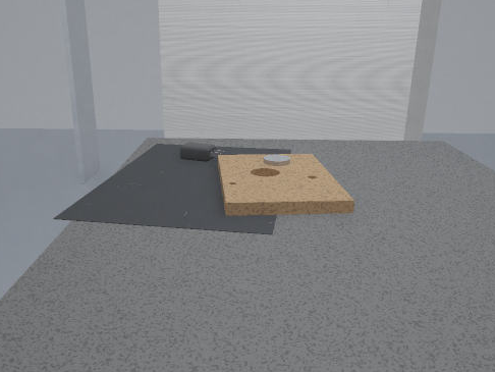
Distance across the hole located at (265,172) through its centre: 4 cm
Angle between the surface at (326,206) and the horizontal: 88 deg
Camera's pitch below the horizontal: 18 deg
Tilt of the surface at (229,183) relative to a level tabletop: 1 deg
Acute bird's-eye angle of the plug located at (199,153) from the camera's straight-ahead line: 71 deg
